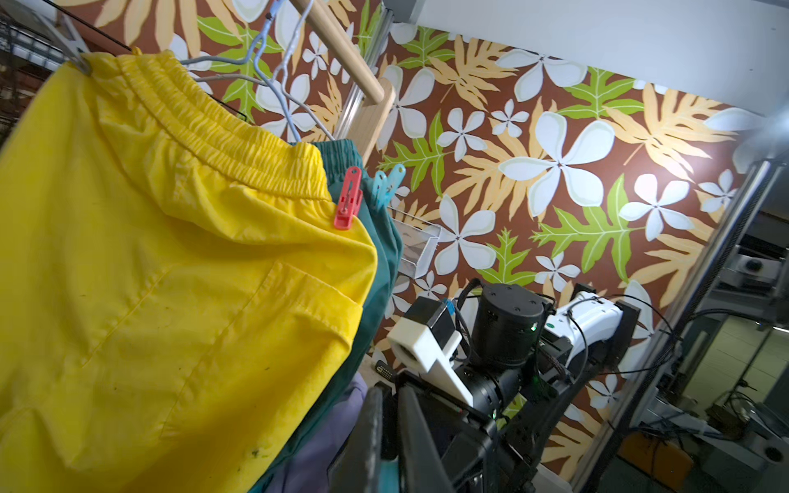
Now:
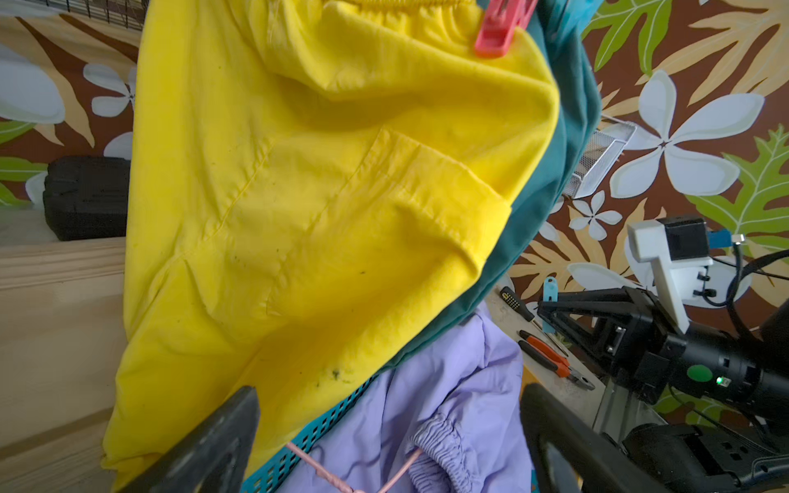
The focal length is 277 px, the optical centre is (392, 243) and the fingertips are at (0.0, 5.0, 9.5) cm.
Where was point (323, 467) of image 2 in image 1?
out of view
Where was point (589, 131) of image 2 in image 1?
[399, 254]
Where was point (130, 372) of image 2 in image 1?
out of view
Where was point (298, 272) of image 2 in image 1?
[207, 383]
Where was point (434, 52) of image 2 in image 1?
[312, 228]
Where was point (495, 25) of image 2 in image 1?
[342, 215]
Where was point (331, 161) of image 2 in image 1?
[232, 285]
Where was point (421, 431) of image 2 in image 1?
out of view
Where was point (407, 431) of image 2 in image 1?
out of view
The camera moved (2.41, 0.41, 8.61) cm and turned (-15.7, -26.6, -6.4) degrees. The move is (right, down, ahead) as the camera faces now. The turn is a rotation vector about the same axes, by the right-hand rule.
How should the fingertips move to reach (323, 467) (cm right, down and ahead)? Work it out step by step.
Match in image 1: out of view, so can't triangulate
Depth by eye ≈ 24.2 cm
Right of the camera ≈ -6.0 cm
Down from the camera ≈ 18.3 cm
Offset = (right, down, depth) - fingertips = (-6.0, 18.3, 24.2) - (0.0, 5.0, 9.5) = (-6.0, 13.3, 14.7) cm
Is that point where the fingertips would close? no
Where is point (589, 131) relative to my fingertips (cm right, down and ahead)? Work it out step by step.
Match in image 1: (399, 254)
Lens distortion: small, but non-square pixels can throw off triangulation
Depth by eye ≈ 15.3 cm
Right of the camera ≈ 10.9 cm
Down from the camera ≈ -5.8 cm
Offset = (right, down, depth) - fingertips = (10.9, -5.8, 15.3) - (0.0, 5.0, 9.5) = (10.9, -10.8, 5.8) cm
Is that point where the fingertips would close? no
